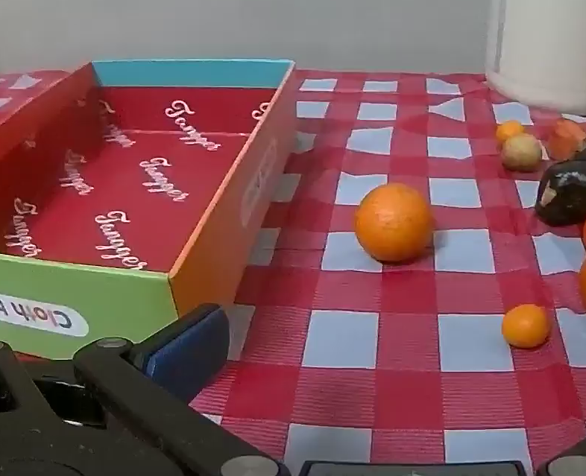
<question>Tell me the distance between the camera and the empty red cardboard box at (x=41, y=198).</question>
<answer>34.7 cm</answer>
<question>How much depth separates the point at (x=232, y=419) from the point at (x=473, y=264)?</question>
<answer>6.5 cm</answer>
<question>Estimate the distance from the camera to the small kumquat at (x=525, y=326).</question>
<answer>21.4 cm</answer>
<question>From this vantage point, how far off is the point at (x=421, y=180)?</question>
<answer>34.3 cm</answer>
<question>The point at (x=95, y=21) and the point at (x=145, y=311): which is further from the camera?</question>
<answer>the point at (x=95, y=21)</answer>
